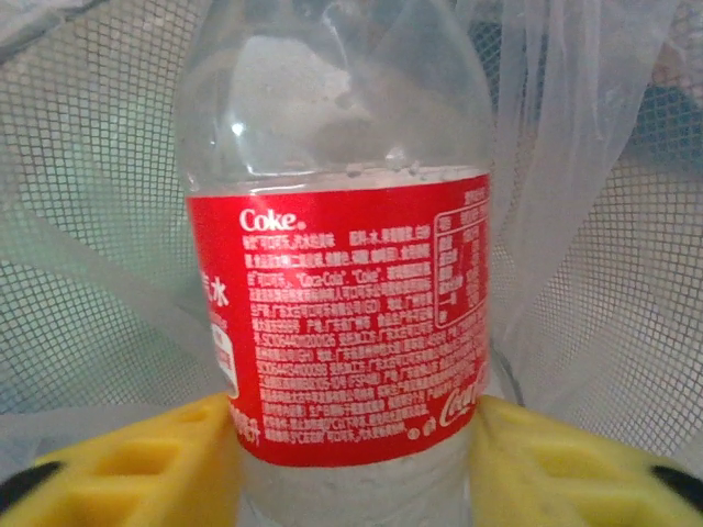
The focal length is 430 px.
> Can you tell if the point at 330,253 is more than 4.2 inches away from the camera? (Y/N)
N
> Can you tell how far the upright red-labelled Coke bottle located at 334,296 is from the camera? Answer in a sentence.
The camera sees the upright red-labelled Coke bottle located at 334,296 at a depth of 2.8 inches.
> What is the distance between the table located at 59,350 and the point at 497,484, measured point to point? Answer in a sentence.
The camera can't see the table from here.
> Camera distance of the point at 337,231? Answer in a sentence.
The camera sees the point at 337,231 at a depth of 2.7 inches.
